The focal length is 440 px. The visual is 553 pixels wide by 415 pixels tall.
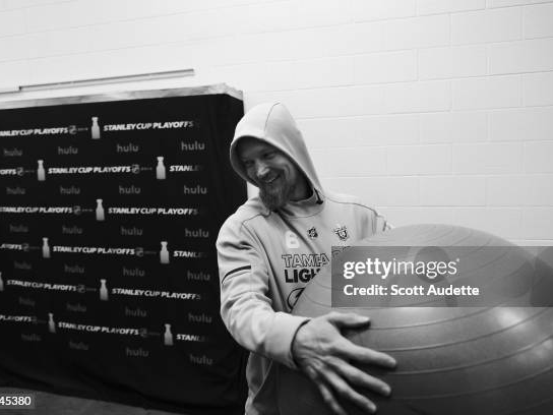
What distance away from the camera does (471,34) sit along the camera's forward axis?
1.99m

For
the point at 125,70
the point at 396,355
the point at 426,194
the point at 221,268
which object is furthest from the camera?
the point at 125,70

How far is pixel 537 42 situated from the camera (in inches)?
75.9

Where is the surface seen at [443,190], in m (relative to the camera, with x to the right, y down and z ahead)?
(0.80, -0.08, 2.09)

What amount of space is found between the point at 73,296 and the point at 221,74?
155 centimetres

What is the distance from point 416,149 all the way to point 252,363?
137 centimetres

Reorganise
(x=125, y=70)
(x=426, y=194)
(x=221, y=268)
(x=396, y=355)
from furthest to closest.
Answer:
(x=125, y=70), (x=426, y=194), (x=221, y=268), (x=396, y=355)

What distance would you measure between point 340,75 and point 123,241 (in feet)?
4.84

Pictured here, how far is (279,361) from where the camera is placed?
2.85 feet

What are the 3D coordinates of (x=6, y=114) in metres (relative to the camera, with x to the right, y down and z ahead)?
(-1.62, -0.56, 2.63)

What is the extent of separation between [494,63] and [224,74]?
4.31 feet

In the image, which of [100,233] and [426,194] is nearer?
[426,194]

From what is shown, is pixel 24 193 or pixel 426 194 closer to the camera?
pixel 426 194

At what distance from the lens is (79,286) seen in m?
2.58

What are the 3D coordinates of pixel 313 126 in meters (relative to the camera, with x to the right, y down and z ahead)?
(0.19, -0.41, 2.22)

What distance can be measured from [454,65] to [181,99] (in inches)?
52.8

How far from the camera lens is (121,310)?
251 cm

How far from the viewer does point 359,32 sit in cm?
212

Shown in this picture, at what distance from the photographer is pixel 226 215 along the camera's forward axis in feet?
7.39

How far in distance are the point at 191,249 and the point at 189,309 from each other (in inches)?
13.0

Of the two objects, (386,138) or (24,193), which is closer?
(386,138)

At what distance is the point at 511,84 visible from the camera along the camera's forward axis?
197cm

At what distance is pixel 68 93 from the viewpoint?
2.60 meters
